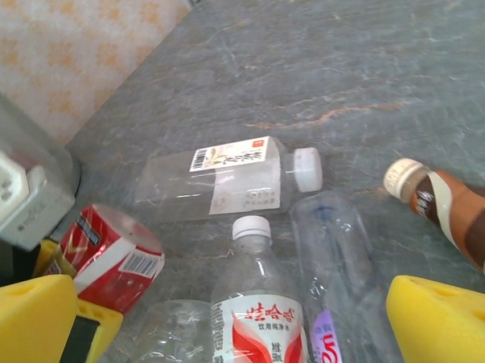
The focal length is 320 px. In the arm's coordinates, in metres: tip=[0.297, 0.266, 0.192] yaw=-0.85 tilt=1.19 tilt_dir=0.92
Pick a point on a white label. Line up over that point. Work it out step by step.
White label: at (258, 332)
Where the gripper would land: (324, 356)
Offset right in the image ~ -0.035 m
Offset up in the image ~ 0.013 m
Image right, in the arm's axes = (cos(yaw), sin(yaw)) = (cos(-0.85), sin(-0.85)) = (0.660, -0.751)
Image up, in the arm's axes = (-sin(yaw), cos(yaw)) = (0.751, 0.660)
Move = offset right * image right + offset up * image up = -0.035 * (0.660, -0.751) + 0.013 * (0.751, 0.660) = (-0.013, 0.035) m
Target = tip + move = (0.297, 0.266) + (-0.013, 0.035) = (0.284, 0.301) m
Distance to move = sqrt((-0.013)**2 + 0.035**2) = 0.037 m
Lined up to begin with (within 0.02 m)? 0.037 >= 0.02, so no
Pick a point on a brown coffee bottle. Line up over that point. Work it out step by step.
Brown coffee bottle: at (454, 205)
Where the gripper would land: (324, 356)
Offset right in the image ~ 0.097 m
Offset up in the image ~ 0.082 m
Image right, in the arm's axes = (cos(yaw), sin(yaw)) = (cos(-0.85), sin(-0.85)) = (0.660, -0.751)
Image up, in the arm's axes = (-sin(yaw), cos(yaw)) = (0.751, 0.660)
Move = offset right * image right + offset up * image up = 0.097 * (0.660, -0.751) + 0.082 * (0.751, 0.660) = (0.126, -0.019) m
Target = tip + move = (0.297, 0.266) + (0.126, -0.019) = (0.423, 0.247) m
Distance to move = sqrt(0.126**2 + (-0.019)**2) = 0.127 m
Lined up to begin with (within 0.02 m)? 0.127 >= 0.02, so no
